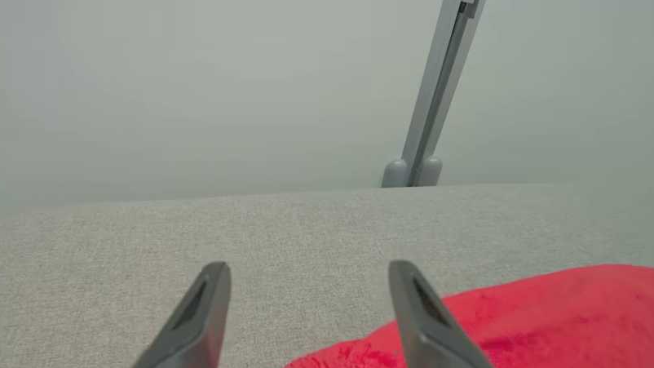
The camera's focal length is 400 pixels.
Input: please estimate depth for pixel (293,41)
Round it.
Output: 57 centimetres
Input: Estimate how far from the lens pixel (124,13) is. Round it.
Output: 51 centimetres
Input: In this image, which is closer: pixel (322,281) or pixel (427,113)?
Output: pixel (322,281)
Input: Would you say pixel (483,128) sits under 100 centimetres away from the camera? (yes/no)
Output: yes
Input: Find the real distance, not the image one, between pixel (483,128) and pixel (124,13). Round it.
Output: 58 centimetres
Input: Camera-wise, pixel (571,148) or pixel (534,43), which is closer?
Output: pixel (534,43)
